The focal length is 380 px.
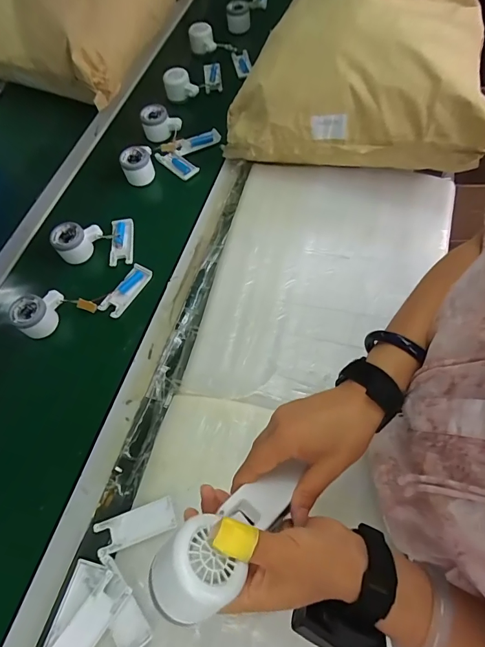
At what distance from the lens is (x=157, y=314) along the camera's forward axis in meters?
0.64

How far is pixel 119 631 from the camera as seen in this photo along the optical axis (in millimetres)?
434

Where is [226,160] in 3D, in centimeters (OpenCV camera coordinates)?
(-3.2, -32.6, 76.5)

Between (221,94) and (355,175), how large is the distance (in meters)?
0.40

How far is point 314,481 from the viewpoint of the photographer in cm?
30.9

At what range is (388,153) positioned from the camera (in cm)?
65.5

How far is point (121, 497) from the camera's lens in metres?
0.51

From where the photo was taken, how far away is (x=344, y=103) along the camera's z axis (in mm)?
633

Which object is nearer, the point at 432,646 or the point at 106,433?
the point at 432,646

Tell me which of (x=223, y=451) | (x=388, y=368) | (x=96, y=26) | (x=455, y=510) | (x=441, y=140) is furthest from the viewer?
(x=96, y=26)

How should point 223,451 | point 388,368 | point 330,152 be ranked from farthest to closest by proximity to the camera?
point 330,152, point 223,451, point 388,368

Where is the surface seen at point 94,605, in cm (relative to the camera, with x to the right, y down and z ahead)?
(-17.3, 33.1, 44.1)

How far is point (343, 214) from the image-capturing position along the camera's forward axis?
723mm

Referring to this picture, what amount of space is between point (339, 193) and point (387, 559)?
0.62 meters

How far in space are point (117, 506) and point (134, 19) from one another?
1.05m

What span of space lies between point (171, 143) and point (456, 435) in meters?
0.76

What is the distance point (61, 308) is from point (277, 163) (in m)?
0.49

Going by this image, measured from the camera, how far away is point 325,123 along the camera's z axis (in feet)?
2.12

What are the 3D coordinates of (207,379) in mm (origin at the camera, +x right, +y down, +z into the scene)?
(-53, 85, 571)

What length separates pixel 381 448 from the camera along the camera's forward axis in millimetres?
434

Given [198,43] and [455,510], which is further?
[198,43]

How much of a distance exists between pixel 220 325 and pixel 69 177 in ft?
1.73

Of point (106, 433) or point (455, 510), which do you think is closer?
point (455, 510)
